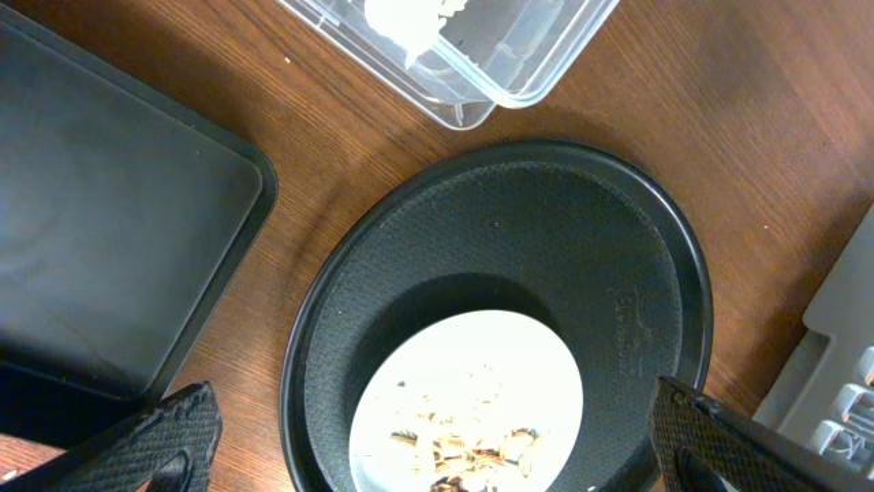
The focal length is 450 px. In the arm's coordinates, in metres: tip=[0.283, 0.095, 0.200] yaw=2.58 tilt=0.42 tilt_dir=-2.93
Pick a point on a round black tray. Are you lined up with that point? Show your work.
Round black tray: at (533, 230)
Spot straight below the gripper: (339, 248)
Offset right in the image ~ 0.145 m
Offset up in the image ~ 0.006 m
Image right, in the arm's axes = (cos(yaw), sin(yaw)) = (cos(2.58), sin(2.58)) = (-0.846, 0.533)
Image up, in the arm's axes = (-sin(yaw), cos(yaw)) = (-0.533, -0.846)
Move = offset right * image right + offset up * image up = 0.145 * (-0.846, 0.533) + 0.006 * (-0.533, -0.846) = (-0.126, 0.072) m
New position = tip + move = (0.283, 0.095) + (-0.126, 0.072) = (0.157, 0.167) m
Distance to move = sqrt((-0.126)**2 + 0.072**2) = 0.145 m
Lined up (within 0.02 m)? 0.145 >= 0.02, so no
